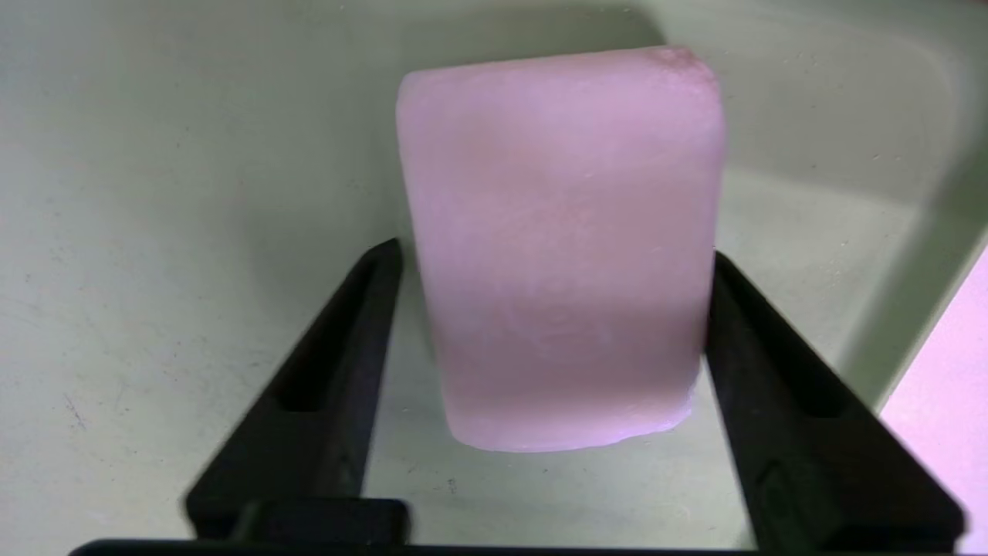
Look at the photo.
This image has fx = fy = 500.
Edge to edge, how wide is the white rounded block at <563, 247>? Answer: 5.7 cm
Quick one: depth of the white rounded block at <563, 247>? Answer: 9.4 cm
